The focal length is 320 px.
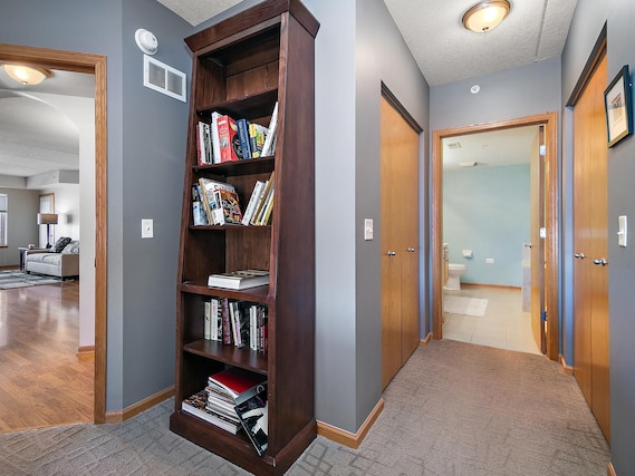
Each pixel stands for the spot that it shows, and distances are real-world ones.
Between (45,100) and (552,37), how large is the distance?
4.18 m

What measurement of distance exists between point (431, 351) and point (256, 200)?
7.14ft

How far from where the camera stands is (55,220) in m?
8.17

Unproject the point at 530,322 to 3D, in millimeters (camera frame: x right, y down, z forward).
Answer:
(2452, 976, 3686)

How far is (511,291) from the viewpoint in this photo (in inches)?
226

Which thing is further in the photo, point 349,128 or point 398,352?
point 398,352

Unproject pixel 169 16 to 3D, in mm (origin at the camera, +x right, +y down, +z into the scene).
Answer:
(-954, -1425, 2004)

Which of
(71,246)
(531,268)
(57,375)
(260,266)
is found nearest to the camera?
(260,266)

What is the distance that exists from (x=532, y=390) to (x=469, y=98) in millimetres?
2466

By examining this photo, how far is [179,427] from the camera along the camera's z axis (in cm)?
165

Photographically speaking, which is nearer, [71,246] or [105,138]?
[105,138]

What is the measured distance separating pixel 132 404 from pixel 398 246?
199cm

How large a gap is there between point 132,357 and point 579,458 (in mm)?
2358

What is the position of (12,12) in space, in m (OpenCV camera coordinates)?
(-1.58, -1.17, 1.60)

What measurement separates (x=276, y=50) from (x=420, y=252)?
2088mm

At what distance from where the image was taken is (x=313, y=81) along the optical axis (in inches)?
64.9

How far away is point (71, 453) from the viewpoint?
1510mm

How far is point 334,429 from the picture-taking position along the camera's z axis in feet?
5.32

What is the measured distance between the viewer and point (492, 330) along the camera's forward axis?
346 centimetres

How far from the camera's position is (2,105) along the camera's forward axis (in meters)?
3.66

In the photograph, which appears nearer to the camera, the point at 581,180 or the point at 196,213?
the point at 196,213

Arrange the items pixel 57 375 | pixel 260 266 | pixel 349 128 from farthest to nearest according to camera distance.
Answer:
1. pixel 57 375
2. pixel 260 266
3. pixel 349 128

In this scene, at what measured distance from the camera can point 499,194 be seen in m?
6.02
